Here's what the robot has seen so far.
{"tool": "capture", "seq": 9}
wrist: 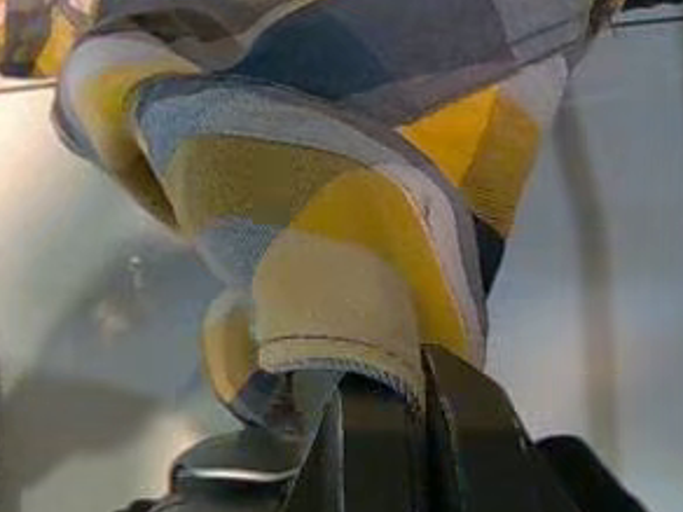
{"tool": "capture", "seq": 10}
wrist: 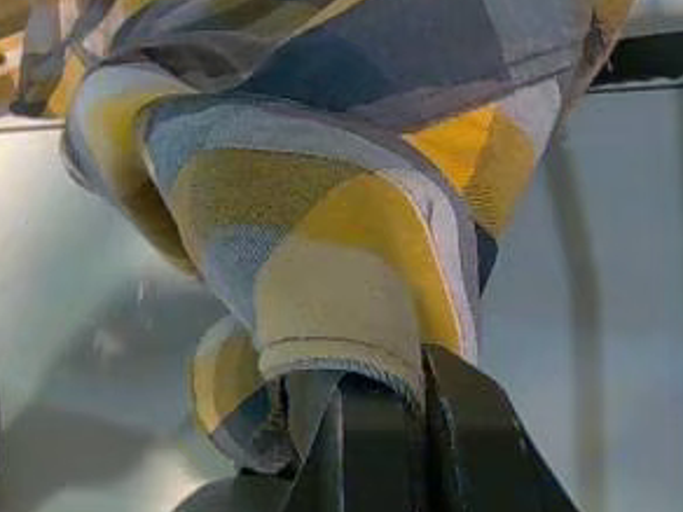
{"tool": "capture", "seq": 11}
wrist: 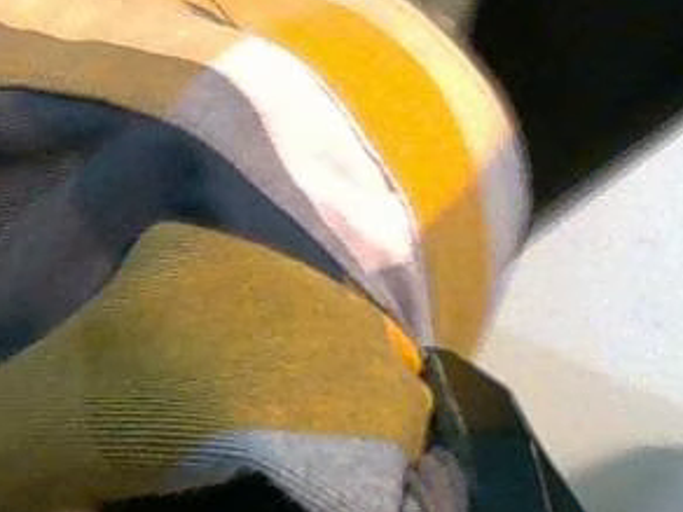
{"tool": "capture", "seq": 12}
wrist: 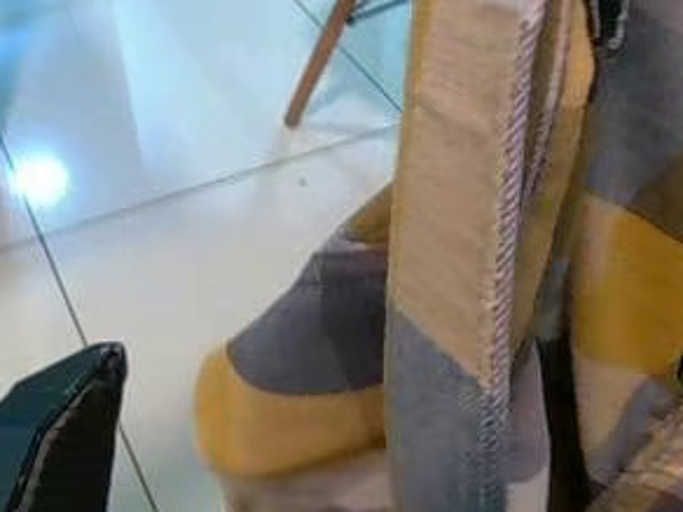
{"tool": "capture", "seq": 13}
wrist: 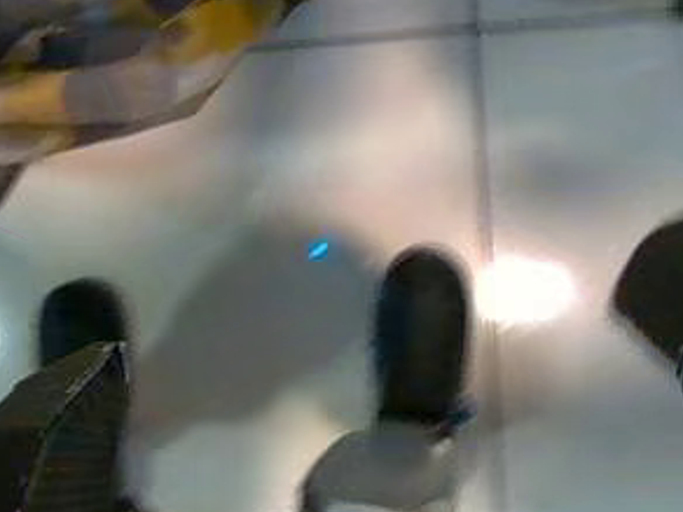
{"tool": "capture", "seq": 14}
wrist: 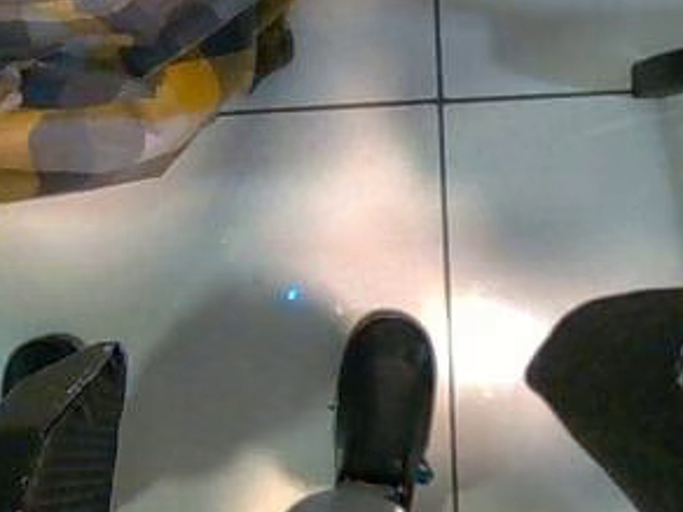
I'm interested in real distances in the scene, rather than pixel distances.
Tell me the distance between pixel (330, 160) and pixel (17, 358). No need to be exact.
The distance is about 0.27 m.
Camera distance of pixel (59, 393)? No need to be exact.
Estimated at 0.09 m.
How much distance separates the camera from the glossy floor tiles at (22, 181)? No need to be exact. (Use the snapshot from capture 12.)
Roughly 1.23 m from the viewpoint.
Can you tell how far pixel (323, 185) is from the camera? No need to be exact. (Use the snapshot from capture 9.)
Roughly 0.13 m from the viewpoint.
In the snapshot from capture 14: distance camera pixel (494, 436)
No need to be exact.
0.67 m from the camera.
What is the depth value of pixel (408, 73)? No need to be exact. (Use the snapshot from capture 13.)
0.63 m.
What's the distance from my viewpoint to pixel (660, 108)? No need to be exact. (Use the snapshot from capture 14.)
It's roughly 0.65 m from the lens.
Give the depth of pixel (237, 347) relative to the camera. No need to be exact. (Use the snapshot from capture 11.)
The depth is 0.07 m.
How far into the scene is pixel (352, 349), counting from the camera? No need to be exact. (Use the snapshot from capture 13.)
Close to 0.68 m.
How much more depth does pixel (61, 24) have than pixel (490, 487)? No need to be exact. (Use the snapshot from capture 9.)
It's 0.50 m deeper.
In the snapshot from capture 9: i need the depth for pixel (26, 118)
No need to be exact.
The camera is 0.65 m from pixel (26, 118).
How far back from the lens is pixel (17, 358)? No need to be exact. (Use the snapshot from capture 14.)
It's roughly 0.69 m from the lens.
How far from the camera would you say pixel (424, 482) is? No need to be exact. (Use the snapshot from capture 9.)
Estimated at 0.08 m.
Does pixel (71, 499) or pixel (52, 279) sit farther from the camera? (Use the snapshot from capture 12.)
The more distant is pixel (52, 279).
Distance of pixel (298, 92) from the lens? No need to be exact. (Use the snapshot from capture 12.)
About 1.29 m from the camera.
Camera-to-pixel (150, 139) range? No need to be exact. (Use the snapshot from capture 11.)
It's roughly 0.11 m from the lens.
